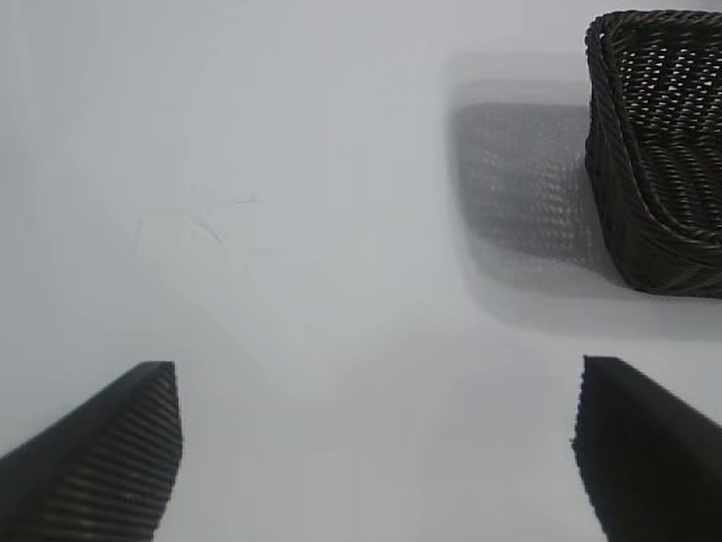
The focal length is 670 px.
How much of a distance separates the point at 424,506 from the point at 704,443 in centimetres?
27.5

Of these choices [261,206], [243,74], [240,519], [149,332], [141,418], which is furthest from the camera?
[243,74]

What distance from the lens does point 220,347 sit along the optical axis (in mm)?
393

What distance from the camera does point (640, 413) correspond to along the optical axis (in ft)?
0.326

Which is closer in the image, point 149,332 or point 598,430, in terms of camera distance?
point 598,430

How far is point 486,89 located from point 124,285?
319 millimetres

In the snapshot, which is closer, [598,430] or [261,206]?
[598,430]

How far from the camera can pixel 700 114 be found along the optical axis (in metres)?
0.480

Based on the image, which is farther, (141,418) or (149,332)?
(149,332)

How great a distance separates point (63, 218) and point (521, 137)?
330 millimetres

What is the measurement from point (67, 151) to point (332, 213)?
7.56 inches

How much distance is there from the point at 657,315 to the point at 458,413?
0.148 meters

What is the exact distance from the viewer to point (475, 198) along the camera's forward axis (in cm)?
47.0

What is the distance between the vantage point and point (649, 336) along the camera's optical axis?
0.410 m

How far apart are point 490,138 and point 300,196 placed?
0.155 m

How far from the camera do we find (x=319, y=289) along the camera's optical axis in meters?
0.419

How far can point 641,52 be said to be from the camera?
0.449 m

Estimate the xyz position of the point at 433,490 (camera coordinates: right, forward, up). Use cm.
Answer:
(3.7, 35.1, -11.3)

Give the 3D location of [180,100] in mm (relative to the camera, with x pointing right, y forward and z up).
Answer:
(-137, 514, 130)

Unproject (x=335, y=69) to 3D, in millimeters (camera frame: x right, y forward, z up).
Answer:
(-21, 547, 165)

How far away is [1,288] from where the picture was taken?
409 mm

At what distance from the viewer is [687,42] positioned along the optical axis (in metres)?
0.443

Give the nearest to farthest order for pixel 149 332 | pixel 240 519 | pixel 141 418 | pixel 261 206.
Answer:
pixel 141 418
pixel 240 519
pixel 149 332
pixel 261 206
